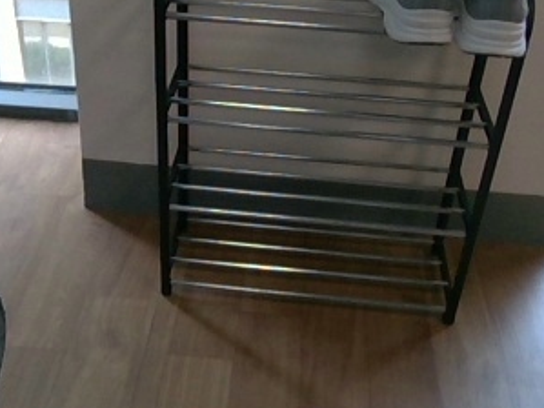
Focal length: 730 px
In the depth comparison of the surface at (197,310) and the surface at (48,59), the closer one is the surface at (197,310).
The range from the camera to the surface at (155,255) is 1.23 meters.
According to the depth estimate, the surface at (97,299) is 1.14 meters from the camera.
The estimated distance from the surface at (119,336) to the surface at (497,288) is 0.60 meters.
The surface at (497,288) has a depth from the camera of 1.20 meters.
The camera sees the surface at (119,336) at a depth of 1.08 meters.
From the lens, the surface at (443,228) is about 1.31 meters away.
